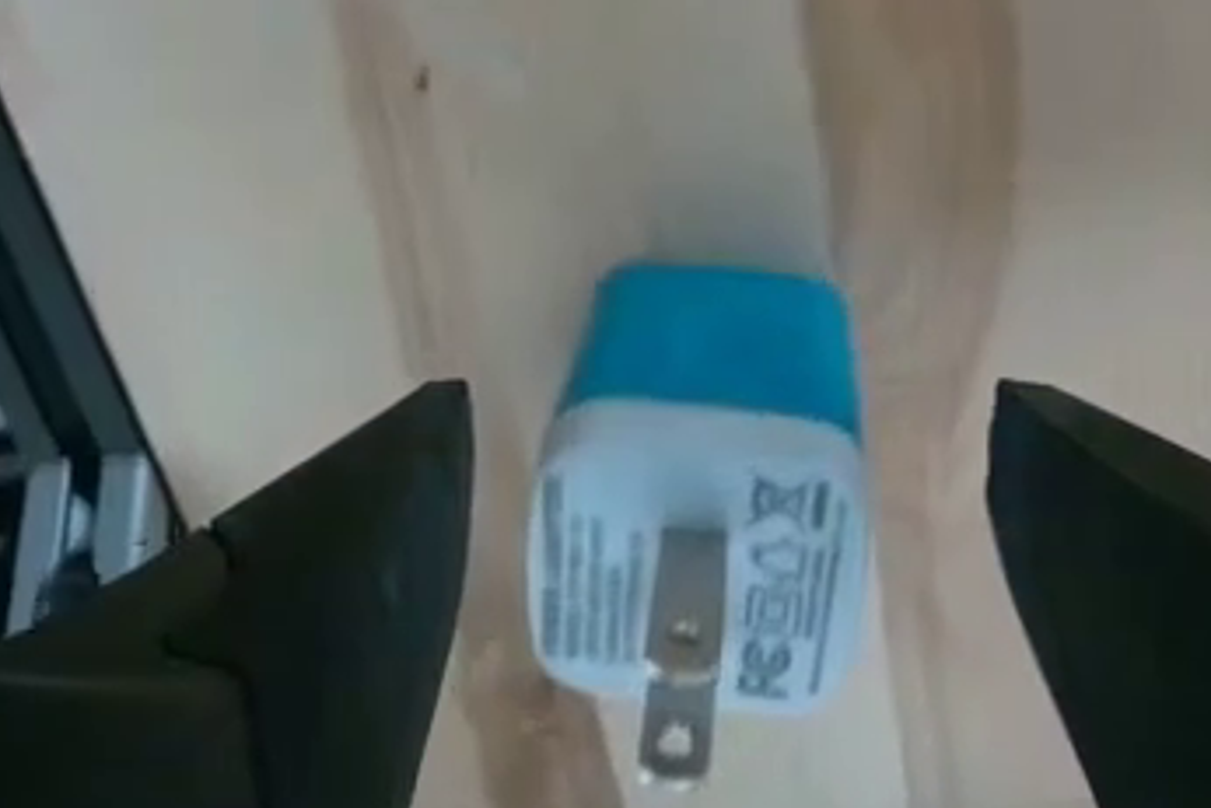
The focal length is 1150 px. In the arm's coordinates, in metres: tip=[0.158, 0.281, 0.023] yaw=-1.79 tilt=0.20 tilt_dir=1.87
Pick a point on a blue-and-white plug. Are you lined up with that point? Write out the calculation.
Blue-and-white plug: at (701, 512)
Where the gripper would land: (755, 441)
Gap right in the image ~ -0.004 m
Gap up in the image ~ -0.003 m
Image right, in the arm's axes = (cos(yaw), sin(yaw)) = (cos(-1.79), sin(-1.79)) = (-0.217, -0.976)
Image up, in the arm's axes = (-sin(yaw), cos(yaw)) = (0.976, -0.217)
Move = gap right * image right + gap up * image up = -0.004 * (-0.217, -0.976) + (-0.003) * (0.976, -0.217) = (-0.002, 0.005) m
Goal = tip + move = (0.158, 0.281) + (-0.002, 0.005) = (0.156, 0.286) m
Length of the move = sqrt((-0.002)**2 + 0.005**2) = 0.005 m
Lined up (within 0.02 m)? 0.005 < 0.02, so yes
